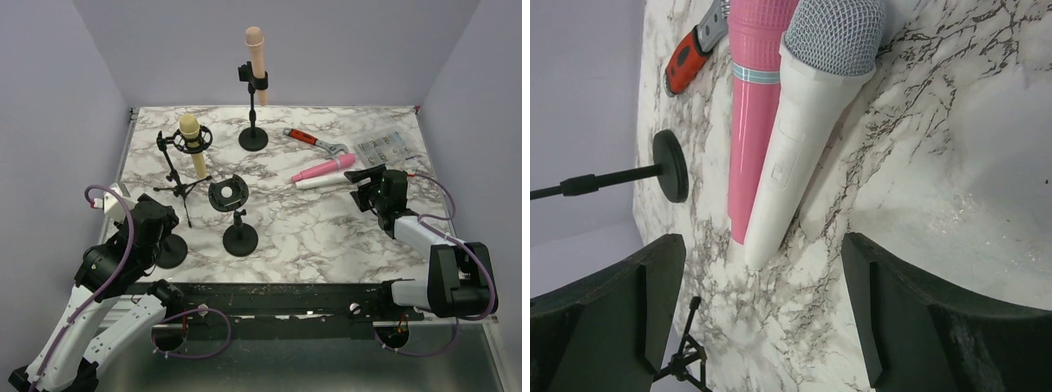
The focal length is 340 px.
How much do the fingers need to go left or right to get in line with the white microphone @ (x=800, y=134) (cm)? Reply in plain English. Centering the tool tip on the white microphone @ (x=800, y=134) calls for a sideways translation of 2.0 cm right.
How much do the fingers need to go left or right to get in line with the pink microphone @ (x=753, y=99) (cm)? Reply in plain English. Centering the tool tip on the pink microphone @ (x=753, y=99) calls for a sideways translation of 0.9 cm left.
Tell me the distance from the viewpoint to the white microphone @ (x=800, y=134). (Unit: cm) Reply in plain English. Relative to the camera, the white microphone @ (x=800, y=134) sits at a depth of 19.1 cm.
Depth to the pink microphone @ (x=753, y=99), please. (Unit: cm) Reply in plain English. The pink microphone @ (x=753, y=99) is at a depth of 22.8 cm.
